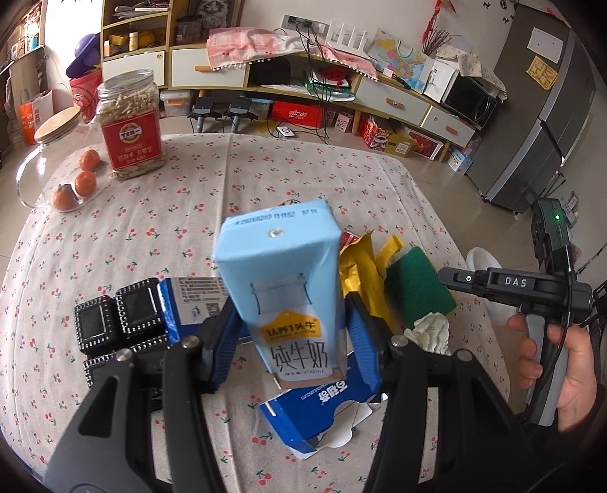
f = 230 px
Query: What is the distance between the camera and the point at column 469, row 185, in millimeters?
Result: 1362
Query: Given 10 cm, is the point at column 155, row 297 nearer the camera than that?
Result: no
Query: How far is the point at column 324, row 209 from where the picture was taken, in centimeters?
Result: 9.2
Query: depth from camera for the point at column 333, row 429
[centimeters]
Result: 15.9
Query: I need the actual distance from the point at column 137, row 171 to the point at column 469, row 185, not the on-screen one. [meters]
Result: 1.916
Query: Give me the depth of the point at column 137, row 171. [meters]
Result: 0.282
